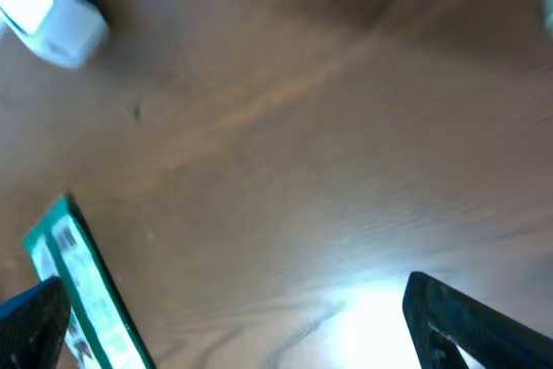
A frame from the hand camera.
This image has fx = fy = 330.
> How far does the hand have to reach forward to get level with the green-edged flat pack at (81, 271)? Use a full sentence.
Projected onto the approach axis, the distance from the fingertips to the green-edged flat pack at (81, 271) comes to 277 millimetres.
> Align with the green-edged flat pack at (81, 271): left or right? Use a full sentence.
For alignment with the green-edged flat pack at (81, 271), the direction of travel is left.
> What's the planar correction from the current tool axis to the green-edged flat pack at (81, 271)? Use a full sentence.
Move the gripper 200 millimetres to the left and 217 millimetres down.
